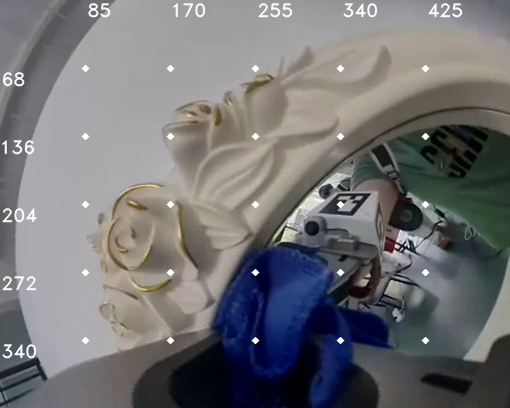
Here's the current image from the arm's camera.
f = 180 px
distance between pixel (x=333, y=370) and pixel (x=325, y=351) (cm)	1
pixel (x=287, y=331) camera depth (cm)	7
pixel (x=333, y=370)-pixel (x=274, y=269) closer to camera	pixel (x=333, y=370)
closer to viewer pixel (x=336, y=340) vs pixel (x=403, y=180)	pixel (x=336, y=340)
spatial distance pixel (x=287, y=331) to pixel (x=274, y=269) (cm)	3
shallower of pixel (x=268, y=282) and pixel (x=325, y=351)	pixel (x=325, y=351)
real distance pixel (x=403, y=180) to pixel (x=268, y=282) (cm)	58
